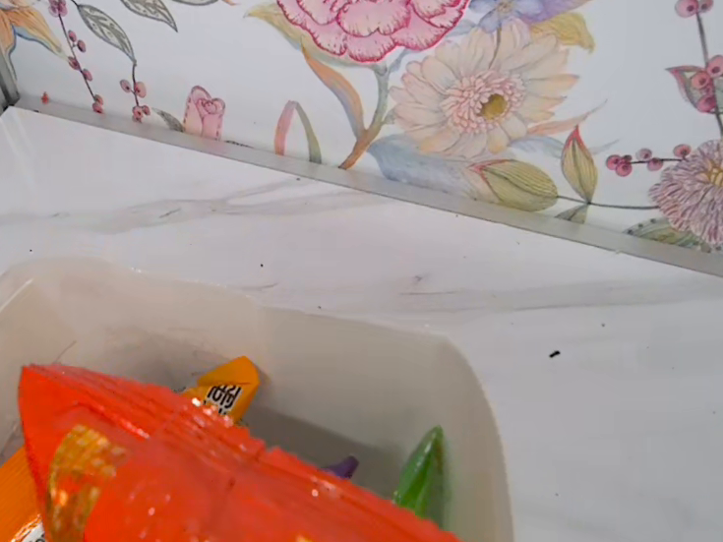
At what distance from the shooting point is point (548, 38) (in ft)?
1.861

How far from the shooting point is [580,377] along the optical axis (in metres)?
0.532

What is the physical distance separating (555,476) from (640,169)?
25.6cm

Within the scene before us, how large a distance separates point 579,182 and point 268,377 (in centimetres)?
44.0

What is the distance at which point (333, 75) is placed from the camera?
0.635 m

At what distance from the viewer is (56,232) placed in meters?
0.606

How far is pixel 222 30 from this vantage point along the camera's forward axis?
63.5 centimetres

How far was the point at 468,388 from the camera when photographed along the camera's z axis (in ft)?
0.713

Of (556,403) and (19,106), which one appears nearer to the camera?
(556,403)

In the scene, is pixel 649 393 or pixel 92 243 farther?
pixel 92 243

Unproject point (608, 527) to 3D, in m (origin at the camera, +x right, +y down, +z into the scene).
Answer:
(0.151, 0.157, 0.461)

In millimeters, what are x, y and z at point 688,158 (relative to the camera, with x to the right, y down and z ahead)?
(234, -73, 599)

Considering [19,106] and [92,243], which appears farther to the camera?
[19,106]

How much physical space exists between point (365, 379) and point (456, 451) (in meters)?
0.041

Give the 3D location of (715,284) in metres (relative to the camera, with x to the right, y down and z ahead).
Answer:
(0.254, 0.016, 0.590)

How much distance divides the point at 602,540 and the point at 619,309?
179 mm

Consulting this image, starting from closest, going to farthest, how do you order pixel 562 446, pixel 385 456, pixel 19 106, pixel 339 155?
pixel 385 456 → pixel 562 446 → pixel 339 155 → pixel 19 106

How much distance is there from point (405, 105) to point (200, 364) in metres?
0.417

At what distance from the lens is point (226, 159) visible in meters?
0.673

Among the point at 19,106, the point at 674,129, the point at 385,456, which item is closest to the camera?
the point at 385,456

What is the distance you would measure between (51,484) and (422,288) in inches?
19.52

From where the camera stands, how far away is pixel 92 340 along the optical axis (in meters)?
0.249

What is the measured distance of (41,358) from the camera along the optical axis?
23.0 cm
